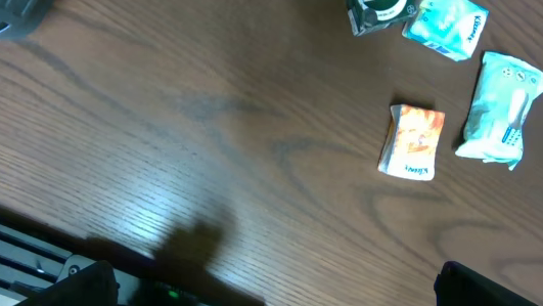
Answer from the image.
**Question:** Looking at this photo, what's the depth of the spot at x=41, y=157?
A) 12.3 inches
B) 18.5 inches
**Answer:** A

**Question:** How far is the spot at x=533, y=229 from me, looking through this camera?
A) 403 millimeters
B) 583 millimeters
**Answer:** A

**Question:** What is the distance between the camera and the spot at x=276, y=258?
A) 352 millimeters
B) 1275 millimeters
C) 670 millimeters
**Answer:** A

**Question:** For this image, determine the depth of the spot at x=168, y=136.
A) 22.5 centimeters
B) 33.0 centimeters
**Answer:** B

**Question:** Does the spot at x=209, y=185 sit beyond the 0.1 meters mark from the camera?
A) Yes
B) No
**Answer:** A

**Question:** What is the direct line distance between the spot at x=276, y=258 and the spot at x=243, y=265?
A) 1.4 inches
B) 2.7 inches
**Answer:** A

